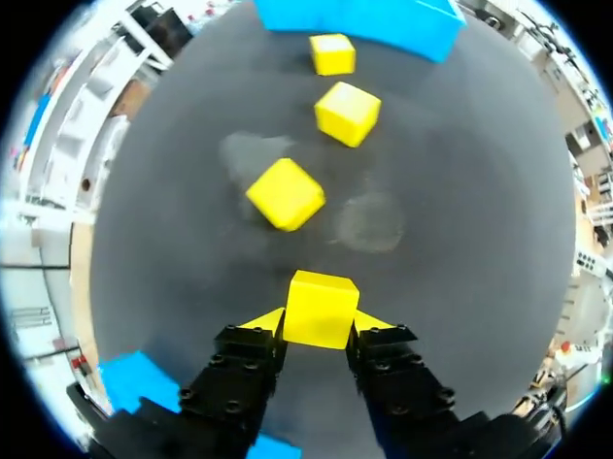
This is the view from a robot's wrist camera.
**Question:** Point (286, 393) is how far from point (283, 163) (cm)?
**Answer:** ~17.5 centimetres

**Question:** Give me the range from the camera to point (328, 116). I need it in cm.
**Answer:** ~11.9 centimetres

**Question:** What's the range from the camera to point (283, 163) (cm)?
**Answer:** ~11.4 centimetres

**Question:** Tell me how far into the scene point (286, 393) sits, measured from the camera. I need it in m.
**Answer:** ~0.129 metres

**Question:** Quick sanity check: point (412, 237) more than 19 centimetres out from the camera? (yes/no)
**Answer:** No

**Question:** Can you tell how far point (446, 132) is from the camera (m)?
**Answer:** ~0.131 metres

